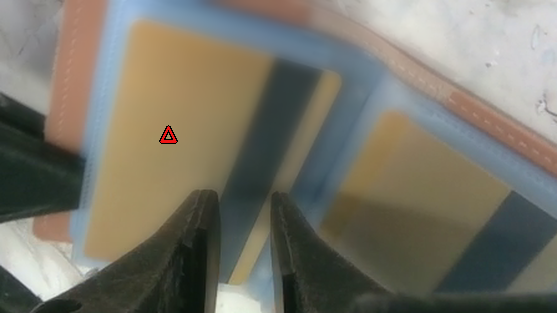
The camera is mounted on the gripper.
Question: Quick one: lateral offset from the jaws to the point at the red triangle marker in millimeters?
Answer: Left: 20 millimeters

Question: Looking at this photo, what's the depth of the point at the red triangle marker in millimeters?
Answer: 146 millimeters

